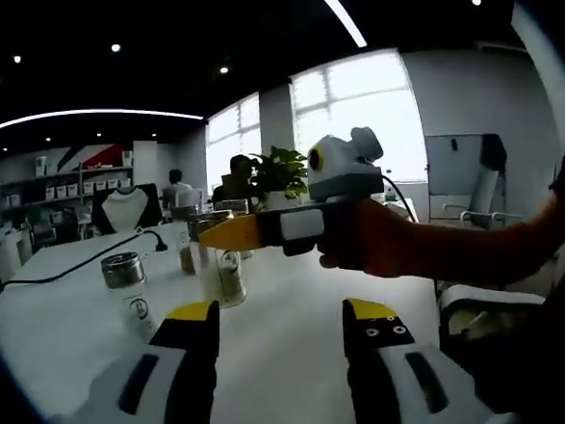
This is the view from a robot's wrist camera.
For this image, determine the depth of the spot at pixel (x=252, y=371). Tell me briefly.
12 centimetres, roughly.

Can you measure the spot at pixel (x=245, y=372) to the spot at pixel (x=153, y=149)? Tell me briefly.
Close to 556 centimetres.

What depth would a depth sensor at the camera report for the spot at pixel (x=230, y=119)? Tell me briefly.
356 centimetres.

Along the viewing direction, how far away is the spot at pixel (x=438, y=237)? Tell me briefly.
Around 15 centimetres.

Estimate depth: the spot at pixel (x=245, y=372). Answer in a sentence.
I'd estimate 12 centimetres.

